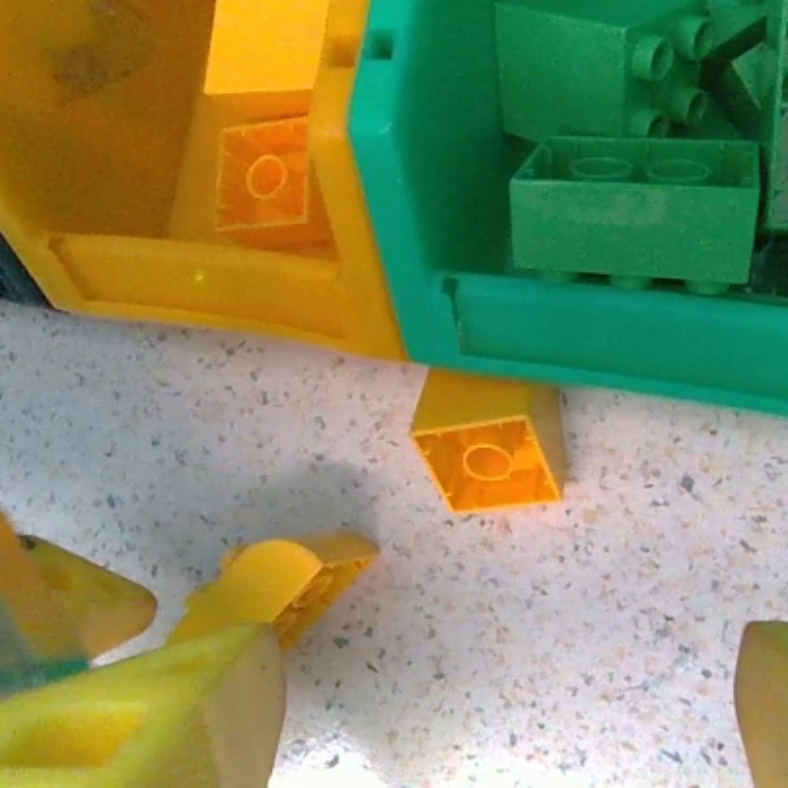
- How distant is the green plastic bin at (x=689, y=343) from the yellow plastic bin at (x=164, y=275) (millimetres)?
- 140mm.
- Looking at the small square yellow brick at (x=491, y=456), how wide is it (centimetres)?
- 3.9cm.
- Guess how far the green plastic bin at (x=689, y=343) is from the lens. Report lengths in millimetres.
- 161mm.
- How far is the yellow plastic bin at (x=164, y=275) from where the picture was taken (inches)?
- 8.1in.
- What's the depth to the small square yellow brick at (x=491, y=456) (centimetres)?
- 19.6cm.
